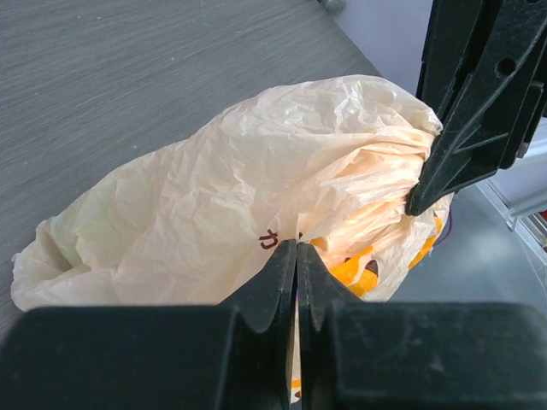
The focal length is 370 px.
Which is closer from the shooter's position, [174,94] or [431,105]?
[431,105]

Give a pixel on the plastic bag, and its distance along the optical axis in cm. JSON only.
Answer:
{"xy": [196, 196], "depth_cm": 17.6}

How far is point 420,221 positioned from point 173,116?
0.347 m

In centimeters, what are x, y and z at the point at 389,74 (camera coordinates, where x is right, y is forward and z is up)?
(23.7, 73.6, 26.6)

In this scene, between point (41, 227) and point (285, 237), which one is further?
point (41, 227)

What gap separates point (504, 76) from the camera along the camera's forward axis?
16.7 cm

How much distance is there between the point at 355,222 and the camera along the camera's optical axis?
15.6 cm

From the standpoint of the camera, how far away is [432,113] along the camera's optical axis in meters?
0.171

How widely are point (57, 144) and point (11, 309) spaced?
0.157 metres

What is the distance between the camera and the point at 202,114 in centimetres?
47.0

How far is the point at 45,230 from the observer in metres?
0.292

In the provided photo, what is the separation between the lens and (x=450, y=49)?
179 millimetres

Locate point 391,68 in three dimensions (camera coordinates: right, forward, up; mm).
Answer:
(238, 727, 275)

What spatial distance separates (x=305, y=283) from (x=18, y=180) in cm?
34.4

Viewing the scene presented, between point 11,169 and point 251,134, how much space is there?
283 millimetres

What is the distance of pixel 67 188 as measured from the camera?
361 mm

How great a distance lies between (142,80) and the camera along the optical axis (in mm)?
448

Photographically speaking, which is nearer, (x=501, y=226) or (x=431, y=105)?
(x=431, y=105)
